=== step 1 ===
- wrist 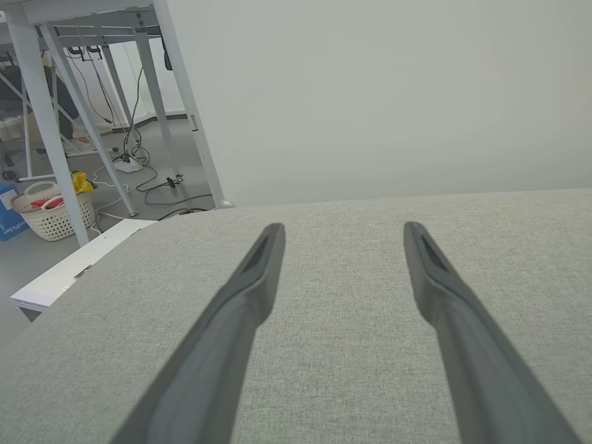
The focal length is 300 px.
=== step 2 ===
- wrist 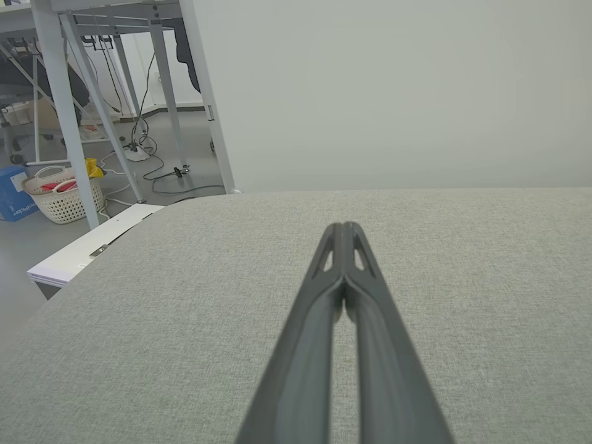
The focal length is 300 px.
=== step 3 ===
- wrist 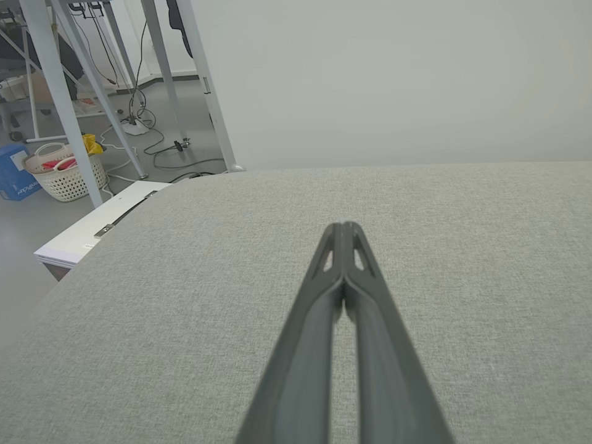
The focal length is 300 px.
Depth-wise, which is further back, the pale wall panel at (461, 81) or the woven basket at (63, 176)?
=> The woven basket
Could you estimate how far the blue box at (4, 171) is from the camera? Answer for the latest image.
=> About 1383mm
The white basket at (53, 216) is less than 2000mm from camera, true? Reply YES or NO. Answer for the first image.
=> YES
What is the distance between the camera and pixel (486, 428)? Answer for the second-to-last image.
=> About 176mm
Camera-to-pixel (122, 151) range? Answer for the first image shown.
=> About 2182mm
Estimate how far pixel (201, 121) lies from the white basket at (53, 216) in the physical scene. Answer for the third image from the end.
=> About 970mm
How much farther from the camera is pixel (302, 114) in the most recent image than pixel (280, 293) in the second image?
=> 365mm
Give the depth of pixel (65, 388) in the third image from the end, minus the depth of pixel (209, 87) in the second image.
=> -423mm
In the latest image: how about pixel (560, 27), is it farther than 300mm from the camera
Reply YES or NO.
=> YES
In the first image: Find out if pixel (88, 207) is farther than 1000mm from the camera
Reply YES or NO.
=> YES
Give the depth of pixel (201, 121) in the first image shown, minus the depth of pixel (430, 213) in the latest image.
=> 349mm
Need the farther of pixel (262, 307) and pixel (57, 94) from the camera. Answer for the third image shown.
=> Pixel (57, 94)
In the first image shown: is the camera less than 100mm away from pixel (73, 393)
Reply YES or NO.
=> NO
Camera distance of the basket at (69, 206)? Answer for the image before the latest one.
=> About 1320mm
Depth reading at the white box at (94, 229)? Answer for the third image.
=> About 797mm
